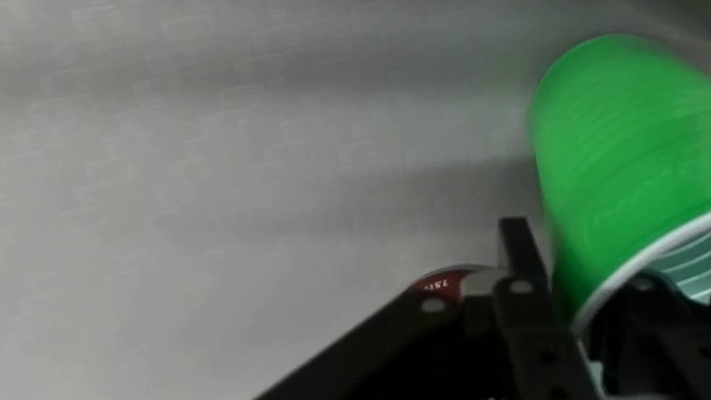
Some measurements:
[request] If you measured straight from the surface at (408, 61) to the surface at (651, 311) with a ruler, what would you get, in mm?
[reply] 126
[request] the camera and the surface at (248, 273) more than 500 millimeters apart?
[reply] no
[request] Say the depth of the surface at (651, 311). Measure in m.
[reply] 0.109
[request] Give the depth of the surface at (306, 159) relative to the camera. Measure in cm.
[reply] 22.9
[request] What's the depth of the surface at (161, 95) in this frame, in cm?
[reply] 21.0
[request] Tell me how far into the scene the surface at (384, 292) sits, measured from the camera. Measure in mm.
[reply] 272
